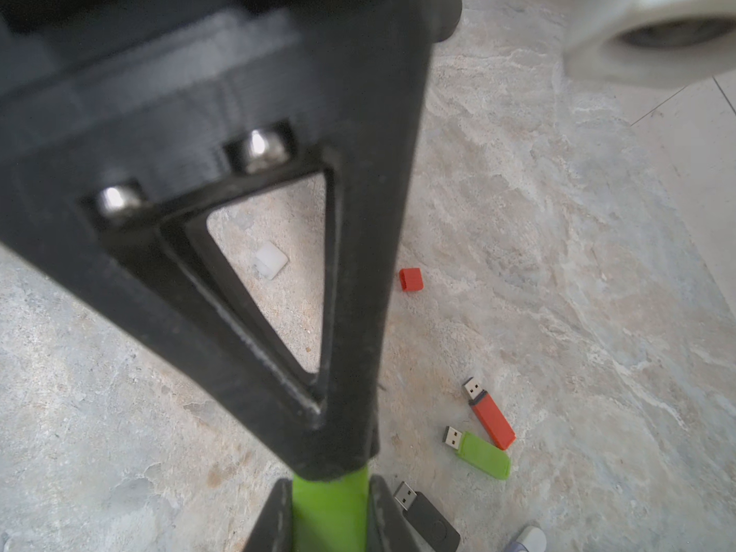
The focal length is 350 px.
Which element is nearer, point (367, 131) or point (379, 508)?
point (367, 131)

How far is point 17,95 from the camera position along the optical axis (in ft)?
0.143

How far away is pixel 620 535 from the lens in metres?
0.301

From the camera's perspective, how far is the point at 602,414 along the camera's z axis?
0.335 m

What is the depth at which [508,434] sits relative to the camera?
0.283 metres

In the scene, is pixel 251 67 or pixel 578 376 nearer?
pixel 251 67

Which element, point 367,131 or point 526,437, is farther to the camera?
point 526,437

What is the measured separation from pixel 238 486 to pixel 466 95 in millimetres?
421

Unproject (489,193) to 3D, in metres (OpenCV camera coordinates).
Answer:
(0.120, -0.077, 0.377)

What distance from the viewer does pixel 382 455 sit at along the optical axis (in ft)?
0.809

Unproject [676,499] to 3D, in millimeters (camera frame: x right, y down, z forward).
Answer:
(270, 185, 335)

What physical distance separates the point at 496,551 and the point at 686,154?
454 millimetres

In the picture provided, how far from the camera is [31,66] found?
0.143 ft

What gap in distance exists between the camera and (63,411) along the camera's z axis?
0.182m

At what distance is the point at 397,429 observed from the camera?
0.258 m

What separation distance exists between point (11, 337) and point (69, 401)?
5.1 centimetres

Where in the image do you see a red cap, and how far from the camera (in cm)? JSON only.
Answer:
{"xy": [411, 280], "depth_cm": 29.8}

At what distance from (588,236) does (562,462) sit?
0.222m
